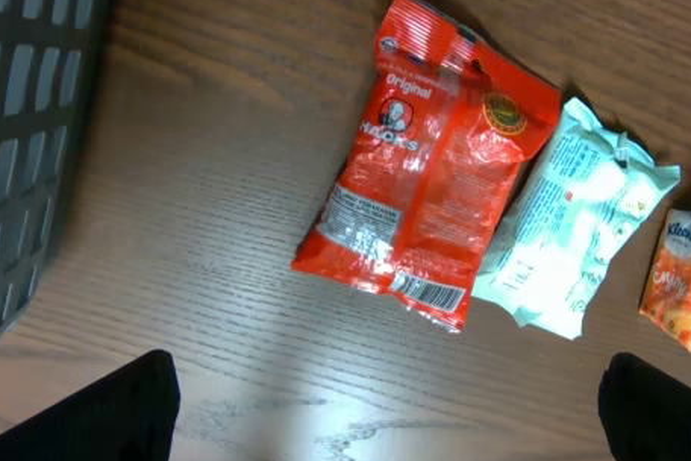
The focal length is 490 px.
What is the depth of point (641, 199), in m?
0.287
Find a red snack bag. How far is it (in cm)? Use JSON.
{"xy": [461, 114], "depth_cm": 25.9}
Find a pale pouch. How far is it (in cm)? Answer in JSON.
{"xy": [596, 190], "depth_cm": 28.4}
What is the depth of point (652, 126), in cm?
30.4
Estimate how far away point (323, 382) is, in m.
0.327
